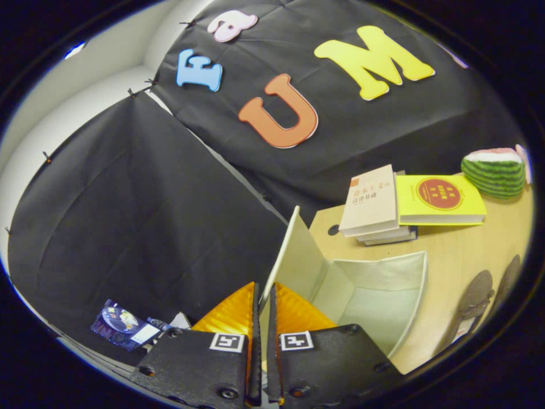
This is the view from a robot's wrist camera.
Question: Estimate how far from the lens the surface at (351, 109) is.
(A) 0.539m (B) 0.249m (C) 0.366m
Answer: A

Question: How far from the camera would you say the surface at (203, 218) is?
(A) 0.590m (B) 0.933m (C) 0.235m (D) 0.373m
Answer: B

Question: Is the surface at (189, 309) nearer to the point the photo was taken from than the surface at (373, 155)?
(A) Yes (B) No
Answer: B

Question: Identify whichever of the surface at (140, 142) and the surface at (359, 108) lies farther from the camera.
(A) the surface at (140, 142) (B) the surface at (359, 108)
Answer: A

Question: How far off is the surface at (328, 156) from whoever took this picture?
(A) 0.717m (B) 1.108m
Answer: A

Question: Find the distance between the surface at (189, 309) and the surface at (359, 108).
(A) 2.243m (B) 1.355m
Answer: B

